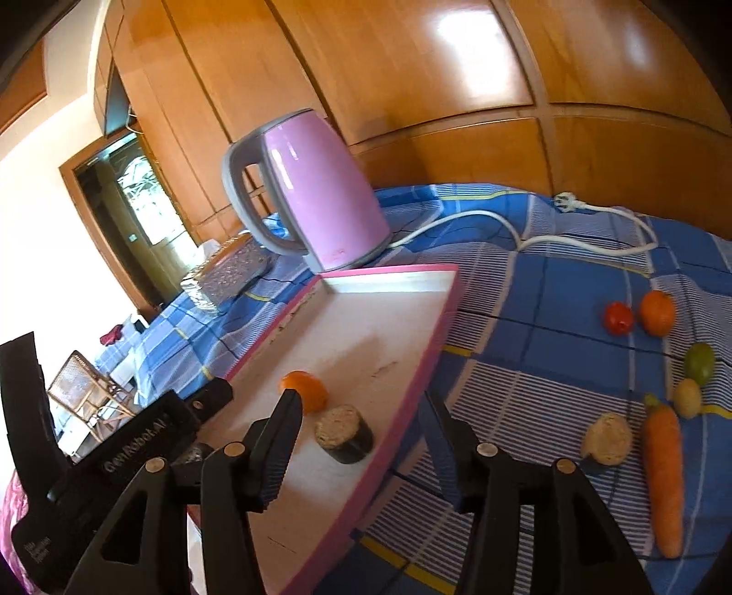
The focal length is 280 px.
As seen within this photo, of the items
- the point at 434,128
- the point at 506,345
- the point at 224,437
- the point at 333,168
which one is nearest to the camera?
the point at 506,345

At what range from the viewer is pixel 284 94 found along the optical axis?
457mm

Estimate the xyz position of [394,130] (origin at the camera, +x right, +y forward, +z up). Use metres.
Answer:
(0.062, 0.419, 0.339)

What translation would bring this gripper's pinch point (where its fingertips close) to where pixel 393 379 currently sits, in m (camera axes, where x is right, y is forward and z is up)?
(0.025, 0.090, -0.011)

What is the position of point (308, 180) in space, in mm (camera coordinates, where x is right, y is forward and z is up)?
(-67, 328, 180)

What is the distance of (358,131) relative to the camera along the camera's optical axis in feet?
1.497

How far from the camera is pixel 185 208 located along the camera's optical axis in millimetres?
1161

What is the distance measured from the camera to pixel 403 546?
0.391ft

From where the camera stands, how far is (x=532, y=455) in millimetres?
132

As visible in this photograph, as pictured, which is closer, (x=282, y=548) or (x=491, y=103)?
(x=282, y=548)

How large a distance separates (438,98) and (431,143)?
8.6 cm

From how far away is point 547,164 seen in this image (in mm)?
308

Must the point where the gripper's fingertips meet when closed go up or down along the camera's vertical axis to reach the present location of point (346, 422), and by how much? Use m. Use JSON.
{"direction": "down", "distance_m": 0.029}

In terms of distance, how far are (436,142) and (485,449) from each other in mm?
473

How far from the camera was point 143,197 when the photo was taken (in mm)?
2925

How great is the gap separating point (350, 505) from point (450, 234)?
35.1 centimetres

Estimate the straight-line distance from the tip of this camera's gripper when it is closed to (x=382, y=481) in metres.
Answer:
0.072

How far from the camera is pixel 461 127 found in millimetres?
349

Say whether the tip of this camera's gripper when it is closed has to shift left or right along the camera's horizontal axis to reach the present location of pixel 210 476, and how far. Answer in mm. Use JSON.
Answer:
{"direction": "left", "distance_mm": 42}

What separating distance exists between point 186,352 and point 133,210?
13.507 ft

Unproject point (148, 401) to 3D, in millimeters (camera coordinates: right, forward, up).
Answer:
(-375, 379, -144)

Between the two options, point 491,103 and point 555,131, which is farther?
point 491,103

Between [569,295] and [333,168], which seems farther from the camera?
[333,168]

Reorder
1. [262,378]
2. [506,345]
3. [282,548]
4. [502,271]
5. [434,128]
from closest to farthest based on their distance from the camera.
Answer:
1. [282,548]
2. [506,345]
3. [502,271]
4. [262,378]
5. [434,128]

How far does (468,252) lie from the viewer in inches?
11.78

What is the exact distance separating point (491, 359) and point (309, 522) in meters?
0.176

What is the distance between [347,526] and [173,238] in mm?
4431
